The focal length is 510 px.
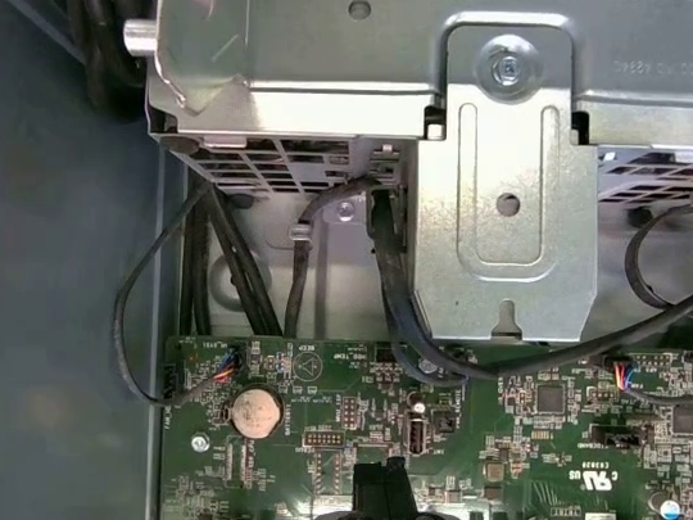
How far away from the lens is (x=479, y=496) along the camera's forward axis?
209mm

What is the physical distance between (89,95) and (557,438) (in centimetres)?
21.4

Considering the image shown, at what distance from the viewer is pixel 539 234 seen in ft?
0.437

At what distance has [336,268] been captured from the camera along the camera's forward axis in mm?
230

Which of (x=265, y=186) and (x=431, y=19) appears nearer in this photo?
(x=431, y=19)

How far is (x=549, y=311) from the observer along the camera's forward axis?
13.2 cm

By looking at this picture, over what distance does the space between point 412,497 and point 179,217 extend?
0.135 metres

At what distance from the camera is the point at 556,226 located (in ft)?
0.436

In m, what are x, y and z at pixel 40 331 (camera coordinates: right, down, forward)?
(-0.080, 0.019, 0.132)

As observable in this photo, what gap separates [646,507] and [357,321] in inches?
5.68

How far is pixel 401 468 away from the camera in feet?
0.470

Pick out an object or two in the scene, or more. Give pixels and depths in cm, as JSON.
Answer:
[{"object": "metal drive cage", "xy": [508, 216], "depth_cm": 13.4}]

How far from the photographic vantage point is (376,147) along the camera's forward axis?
14.7 cm

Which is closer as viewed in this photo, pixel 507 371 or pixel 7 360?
pixel 7 360

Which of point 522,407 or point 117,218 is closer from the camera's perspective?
point 117,218

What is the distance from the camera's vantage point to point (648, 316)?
224 millimetres

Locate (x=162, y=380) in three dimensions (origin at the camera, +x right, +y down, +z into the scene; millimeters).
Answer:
(-76, 50, 208)

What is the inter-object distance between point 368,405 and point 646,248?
5.67 inches
